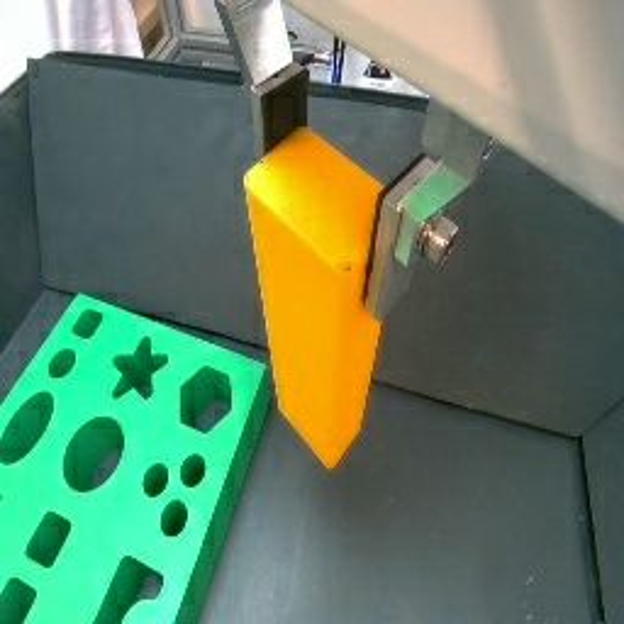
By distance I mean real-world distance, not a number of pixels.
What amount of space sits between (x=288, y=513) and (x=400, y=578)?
106mm

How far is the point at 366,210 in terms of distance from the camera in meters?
0.126

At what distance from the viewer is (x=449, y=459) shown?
0.371 m

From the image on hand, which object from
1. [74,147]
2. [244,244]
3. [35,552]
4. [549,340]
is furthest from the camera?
[74,147]

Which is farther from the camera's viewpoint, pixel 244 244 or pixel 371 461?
pixel 244 244

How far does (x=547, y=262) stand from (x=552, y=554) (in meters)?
0.194

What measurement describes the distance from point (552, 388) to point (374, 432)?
0.569 ft

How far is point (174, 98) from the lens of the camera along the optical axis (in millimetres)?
418

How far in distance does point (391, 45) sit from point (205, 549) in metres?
0.310

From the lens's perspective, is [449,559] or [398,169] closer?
[449,559]

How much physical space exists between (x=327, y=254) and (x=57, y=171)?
48.0cm

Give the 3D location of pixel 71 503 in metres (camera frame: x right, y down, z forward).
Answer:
(-0.194, 0.118, 0.315)

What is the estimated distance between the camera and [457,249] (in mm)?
367

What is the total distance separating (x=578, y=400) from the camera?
1.183 ft

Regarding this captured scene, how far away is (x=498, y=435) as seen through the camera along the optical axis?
38.1cm

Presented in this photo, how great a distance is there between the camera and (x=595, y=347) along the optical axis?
1.139 feet

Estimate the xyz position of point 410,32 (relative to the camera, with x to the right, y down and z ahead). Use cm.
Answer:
(2.1, -4.1, 7.4)

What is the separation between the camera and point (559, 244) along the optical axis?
0.340m

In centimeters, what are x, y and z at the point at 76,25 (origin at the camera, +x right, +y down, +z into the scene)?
(-38.8, -36.9, 64.3)

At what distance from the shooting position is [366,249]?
0.392 feet

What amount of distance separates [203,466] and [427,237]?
0.298 metres

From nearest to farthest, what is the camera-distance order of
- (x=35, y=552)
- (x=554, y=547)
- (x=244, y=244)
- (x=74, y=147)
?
(x=35, y=552) < (x=554, y=547) < (x=244, y=244) < (x=74, y=147)

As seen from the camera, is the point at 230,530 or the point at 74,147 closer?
the point at 230,530
